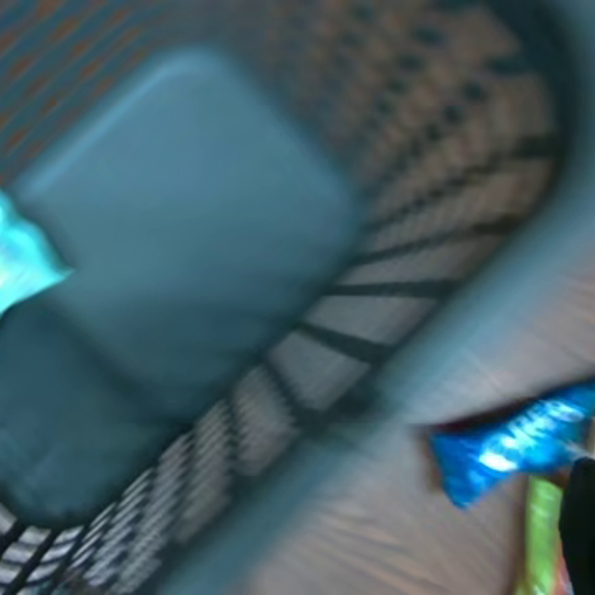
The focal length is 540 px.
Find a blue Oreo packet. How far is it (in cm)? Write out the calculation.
Position in the image: (523, 445)
Endpoints: (536, 401), (563, 468)
Apparent size = sqrt((563 - 536)^2 + (468 - 401)^2) = 72 px
Physical size: about 5.6 cm
Depth = focal length * physical size / apparent size = 540 * 5.6 / 72 = 42.0 cm
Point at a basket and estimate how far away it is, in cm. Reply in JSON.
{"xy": [309, 174], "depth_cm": 42.8}
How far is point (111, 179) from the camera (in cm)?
43.0
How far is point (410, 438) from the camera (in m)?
0.446
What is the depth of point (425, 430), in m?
0.447
